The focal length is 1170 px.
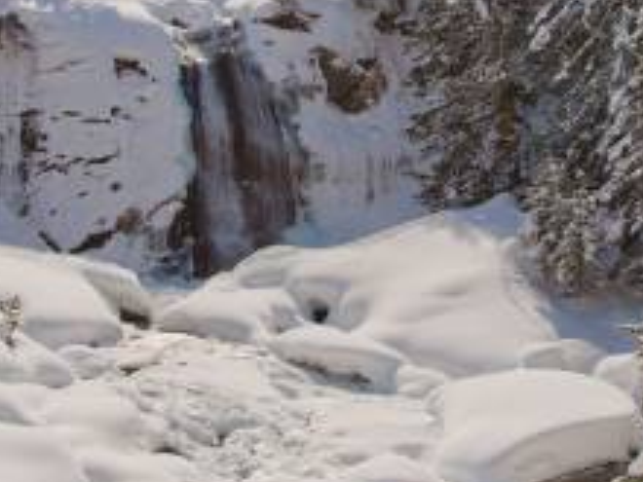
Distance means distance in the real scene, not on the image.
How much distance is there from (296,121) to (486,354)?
57.2 feet

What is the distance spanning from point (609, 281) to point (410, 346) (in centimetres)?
544

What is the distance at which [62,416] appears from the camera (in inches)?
712

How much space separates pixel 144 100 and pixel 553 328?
1828 cm

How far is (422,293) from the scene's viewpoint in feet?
92.1

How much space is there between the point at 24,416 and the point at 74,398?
2.13 m

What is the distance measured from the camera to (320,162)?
40643 mm

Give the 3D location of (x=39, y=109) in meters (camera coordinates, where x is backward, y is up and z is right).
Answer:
(-38.96, 4.39, -9.29)

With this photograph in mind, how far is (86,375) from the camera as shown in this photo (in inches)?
859

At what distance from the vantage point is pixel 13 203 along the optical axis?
38159 millimetres

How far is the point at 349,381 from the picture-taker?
24.6 m

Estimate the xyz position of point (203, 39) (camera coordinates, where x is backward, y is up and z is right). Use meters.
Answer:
(-42.32, 7.35, -4.29)

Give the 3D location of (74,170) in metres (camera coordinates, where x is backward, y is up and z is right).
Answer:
(-38.49, 2.33, -8.00)

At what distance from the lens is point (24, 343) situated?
69.1 ft

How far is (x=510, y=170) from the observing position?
34.3 metres

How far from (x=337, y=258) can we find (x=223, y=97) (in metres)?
11.6

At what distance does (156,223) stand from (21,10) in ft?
30.0

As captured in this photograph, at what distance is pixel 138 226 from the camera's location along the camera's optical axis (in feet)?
124
